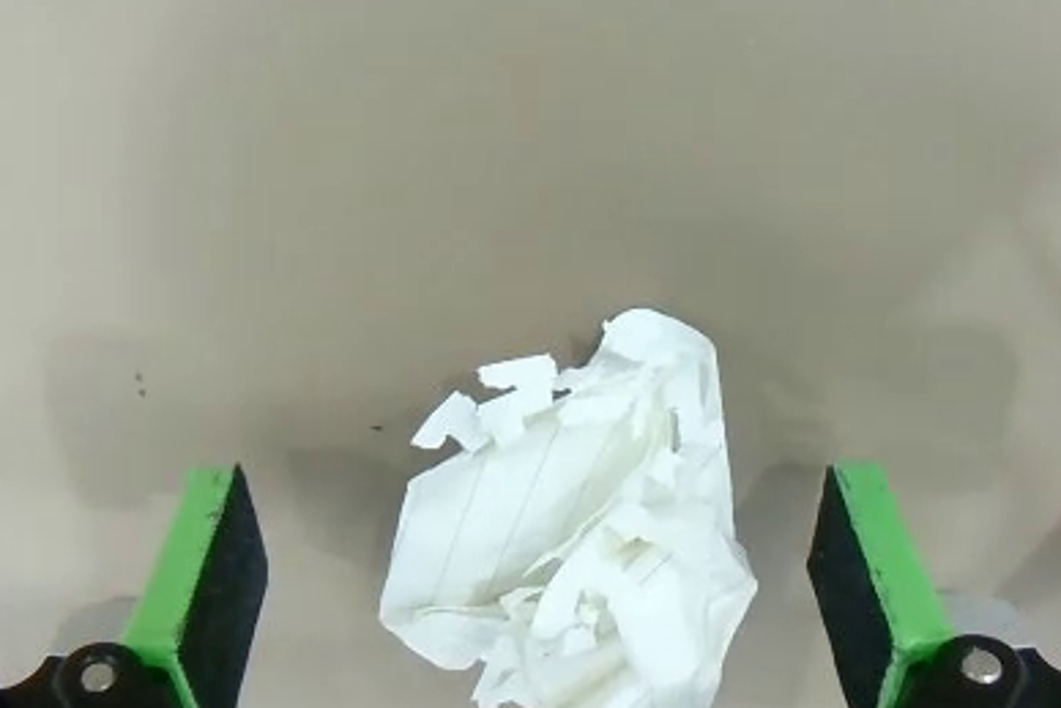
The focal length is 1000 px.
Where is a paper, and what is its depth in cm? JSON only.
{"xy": [567, 559], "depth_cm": 13.5}
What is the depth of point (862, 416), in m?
0.148
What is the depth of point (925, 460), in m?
0.153
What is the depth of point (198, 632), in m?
0.108
